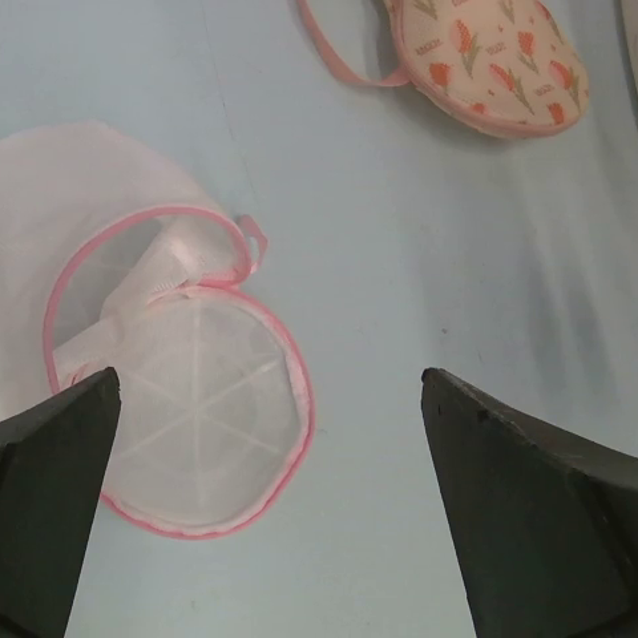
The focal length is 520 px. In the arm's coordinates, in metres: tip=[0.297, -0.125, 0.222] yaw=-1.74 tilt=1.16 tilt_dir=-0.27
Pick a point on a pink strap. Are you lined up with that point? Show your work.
Pink strap: pixel (342, 72)
Where the gripper would land if lowered vertically: (203, 430)
Error right in the image: about 0.108 m
Error up in the image: about 0.295 m
Image right, in the arm's axes = (cos(yaw), sin(yaw)) = (cos(-1.74), sin(-1.74)) = (-0.168, -0.986)
Image up, in the arm's axes = (-sin(yaw), cos(yaw)) = (0.986, -0.168)
Move = error right * image right + error up * image up = 0.108 * (-0.168, -0.986) + 0.295 * (0.986, -0.168) = (0.273, -0.156) m
Target = tip + move = (0.297, -0.125) + (0.273, -0.156) = (0.570, -0.281) m
Distance to move = sqrt(0.273^2 + (-0.156)^2) = 0.314 m
Lined up (within 0.02 m)? 0.314 >= 0.02, so no
